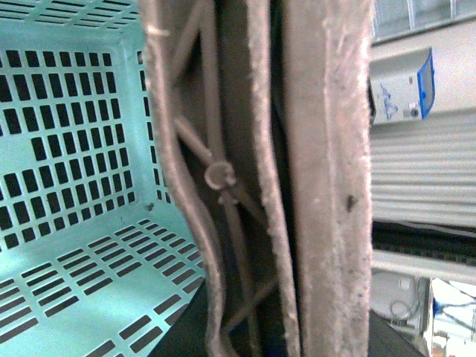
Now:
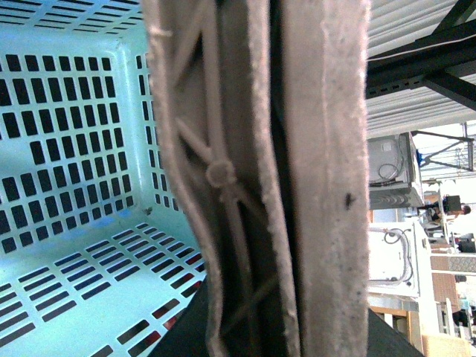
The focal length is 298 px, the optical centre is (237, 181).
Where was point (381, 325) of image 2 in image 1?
on the gripper
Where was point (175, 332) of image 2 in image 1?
on the gripper
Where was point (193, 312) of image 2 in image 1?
on the gripper
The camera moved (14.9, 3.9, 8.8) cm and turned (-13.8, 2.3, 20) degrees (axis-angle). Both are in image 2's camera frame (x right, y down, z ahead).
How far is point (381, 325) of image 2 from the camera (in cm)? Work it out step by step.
Same point in image 1: it moves with the camera, so can't triangulate
Depth by eye ≈ 7.6 cm
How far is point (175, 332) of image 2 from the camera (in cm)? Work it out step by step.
Same point in image 1: it moves with the camera, so can't triangulate
Depth by eye ≈ 7.1 cm
